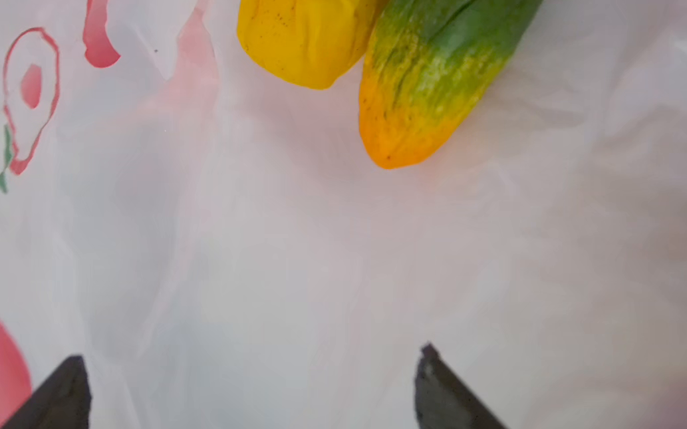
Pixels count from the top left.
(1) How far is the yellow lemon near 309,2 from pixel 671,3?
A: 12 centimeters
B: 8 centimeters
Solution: A: 12 centimeters
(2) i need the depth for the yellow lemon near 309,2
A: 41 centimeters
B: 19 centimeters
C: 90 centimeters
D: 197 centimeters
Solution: B: 19 centimeters
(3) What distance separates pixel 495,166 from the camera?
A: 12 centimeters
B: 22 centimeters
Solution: B: 22 centimeters
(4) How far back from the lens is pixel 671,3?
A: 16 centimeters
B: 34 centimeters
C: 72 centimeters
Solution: A: 16 centimeters
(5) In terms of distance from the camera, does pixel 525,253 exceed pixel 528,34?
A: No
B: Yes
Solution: B: Yes
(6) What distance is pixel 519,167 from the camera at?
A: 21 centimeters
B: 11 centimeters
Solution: A: 21 centimeters
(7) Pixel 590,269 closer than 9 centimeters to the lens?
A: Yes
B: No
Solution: B: No
